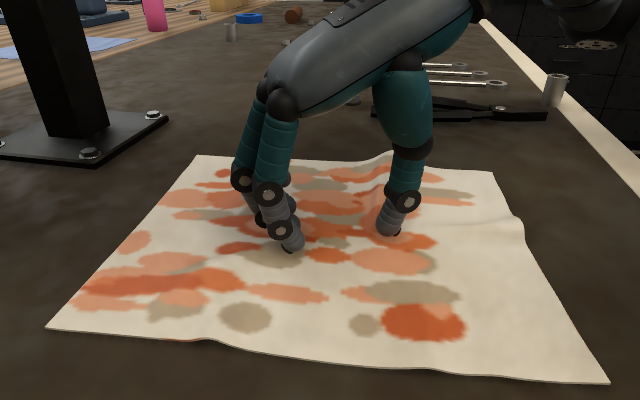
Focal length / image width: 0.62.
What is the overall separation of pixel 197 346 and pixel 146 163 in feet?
0.696

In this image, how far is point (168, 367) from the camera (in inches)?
6.86

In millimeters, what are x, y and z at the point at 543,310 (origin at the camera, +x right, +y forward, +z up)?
(111, 200, -55)

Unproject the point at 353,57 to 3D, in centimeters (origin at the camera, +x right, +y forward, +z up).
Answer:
(1.5, 17.7, 6.3)

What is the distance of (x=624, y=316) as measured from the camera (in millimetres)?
199

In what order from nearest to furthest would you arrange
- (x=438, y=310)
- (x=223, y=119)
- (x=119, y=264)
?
(x=438, y=310)
(x=119, y=264)
(x=223, y=119)

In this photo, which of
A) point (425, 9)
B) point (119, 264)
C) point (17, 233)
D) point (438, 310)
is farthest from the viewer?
point (17, 233)

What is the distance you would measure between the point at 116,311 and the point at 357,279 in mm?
124

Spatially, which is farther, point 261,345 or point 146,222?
point 146,222

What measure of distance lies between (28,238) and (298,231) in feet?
0.570

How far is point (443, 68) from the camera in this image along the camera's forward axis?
639 mm

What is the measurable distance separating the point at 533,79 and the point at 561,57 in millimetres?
2087

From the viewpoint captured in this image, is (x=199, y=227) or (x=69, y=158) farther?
(x=69, y=158)

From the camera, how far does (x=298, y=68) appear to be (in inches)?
7.13

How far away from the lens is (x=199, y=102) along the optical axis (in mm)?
491

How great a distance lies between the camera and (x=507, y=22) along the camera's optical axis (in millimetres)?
2234

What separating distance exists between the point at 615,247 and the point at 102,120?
43.2cm

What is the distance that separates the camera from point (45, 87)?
1.149 ft

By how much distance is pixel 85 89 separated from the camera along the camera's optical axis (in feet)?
1.200

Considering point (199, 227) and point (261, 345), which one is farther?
point (199, 227)

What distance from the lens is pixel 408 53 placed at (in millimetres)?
183

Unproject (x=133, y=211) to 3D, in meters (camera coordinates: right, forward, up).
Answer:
(-0.130, 0.281, -0.008)

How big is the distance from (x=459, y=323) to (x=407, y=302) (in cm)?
2.6
